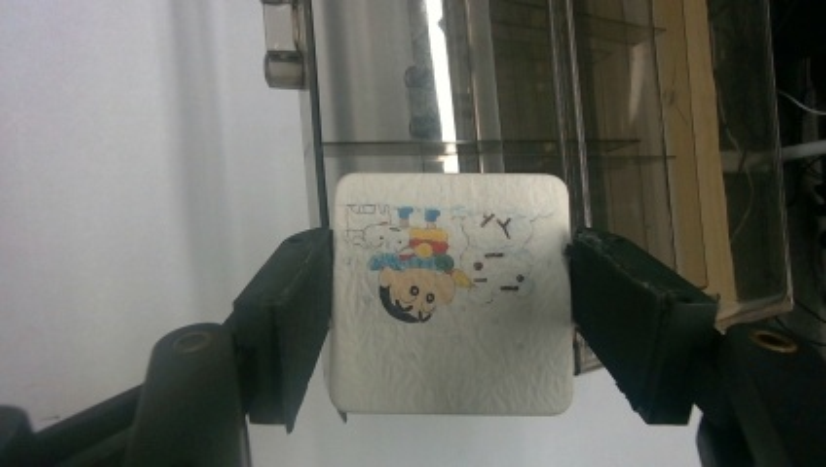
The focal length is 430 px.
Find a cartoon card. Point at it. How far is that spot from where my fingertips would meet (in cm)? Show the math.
Where the fingertips would meet: at (445, 257), depth: about 11.2 cm
Cartoon card: at (450, 331), depth: about 8.6 cm
Ahead = object depth - fingertip depth = 8.6 - 11.2 = -2.6 cm
Right of the fingertips: about -0.1 cm
Down from the fingertips: about 1.4 cm
Distance = sqrt(ahead^2 + right^2 + down^2) = sqrt((-2.6)^2 + (-0.1)^2 + 1.4^2) = 3.0 cm
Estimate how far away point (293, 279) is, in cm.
7.1
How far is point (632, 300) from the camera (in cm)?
7.0
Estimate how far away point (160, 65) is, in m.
0.185
